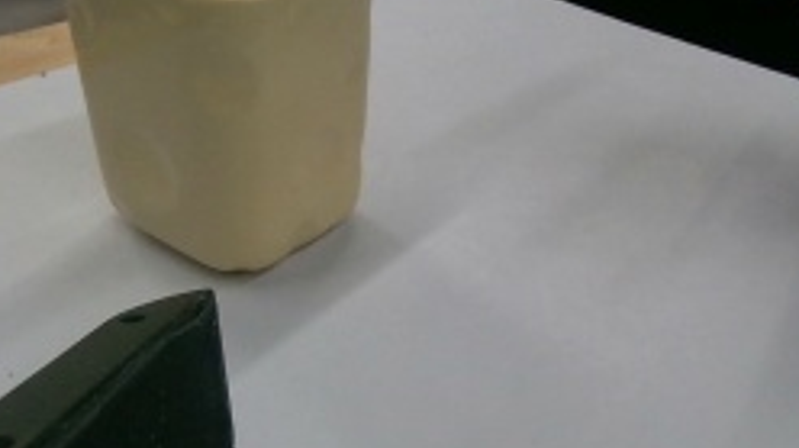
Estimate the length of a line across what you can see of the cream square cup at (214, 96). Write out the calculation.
True size ≈ 9.9 cm
Endpoints: (85, 96), (365, 96)
Size in pixels = 365 − 85 = 280 px
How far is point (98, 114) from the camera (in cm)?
25.2
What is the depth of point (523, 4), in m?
0.580
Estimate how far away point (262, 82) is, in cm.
22.5
